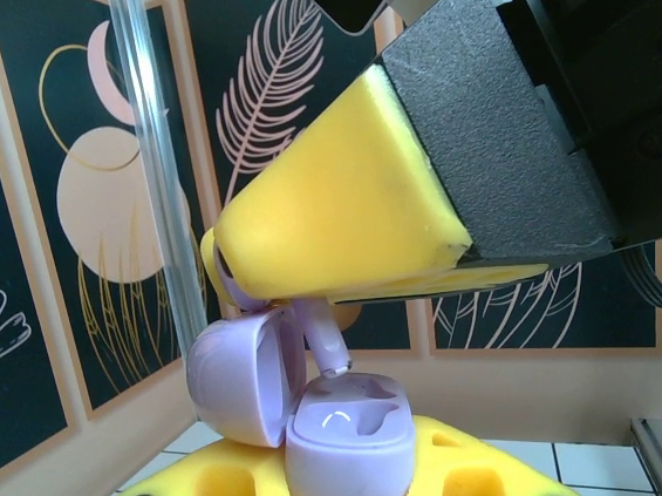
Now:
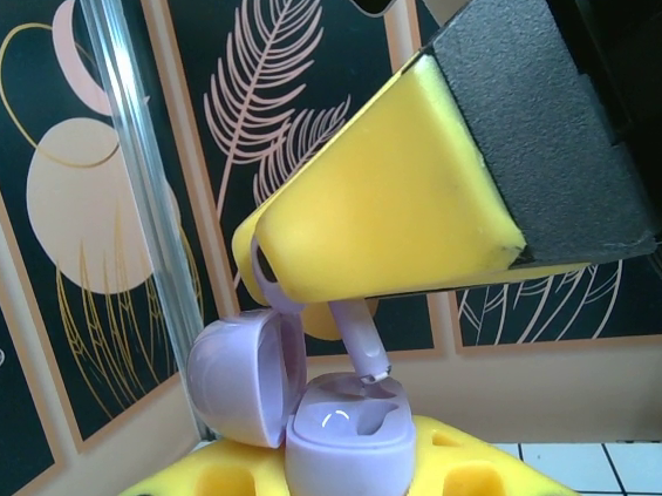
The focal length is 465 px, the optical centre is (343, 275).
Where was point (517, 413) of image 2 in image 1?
[483, 412]
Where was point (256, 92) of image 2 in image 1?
[262, 110]
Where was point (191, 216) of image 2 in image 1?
[200, 217]
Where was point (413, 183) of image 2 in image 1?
moved
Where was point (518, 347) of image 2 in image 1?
[486, 352]
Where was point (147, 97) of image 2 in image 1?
[166, 110]
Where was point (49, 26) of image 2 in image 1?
[85, 47]
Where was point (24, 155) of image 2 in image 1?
[57, 158]
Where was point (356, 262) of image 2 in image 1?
moved
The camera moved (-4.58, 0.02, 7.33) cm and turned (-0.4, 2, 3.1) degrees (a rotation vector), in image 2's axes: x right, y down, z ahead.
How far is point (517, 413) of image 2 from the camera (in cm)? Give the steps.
Match in image 1: (483, 412)
Lens distortion: small
Corrected for the turn = (483, 412) rotated by (0.4, -2, -3.1) degrees = (472, 400)
Parallax in x = 472 - 517 = -45 px
Pixels from centre = 472 - 343 = 129 px
Depth = (focal length × move right - pixels from centre × move ahead) / parallax = (465 × (-4.58) - 129 × 7.33) / (-45) = (-2129.7 - 945.57) / (-45) = -3075.27 / (-45) = 68.3 cm
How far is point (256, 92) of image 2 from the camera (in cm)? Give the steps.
Match in image 1: (262, 110)
Lens distortion: small
Corrected for the turn = (262, 110) rotated by (0.4, -2, -3.1) degrees = (236, 110)
Parallax in x = 236 - 256 = -20 px
Pixels from centre = 236 - 343 = -107 px
Depth = (focal length × move right - pixels from centre × move ahead) / parallax = (465 × (-4.58) - (-107) × 7.33) / (-20) = (-2129.7 - (-784.31)) / (-20) = -1345.39 / (-20) = 67.3 cm
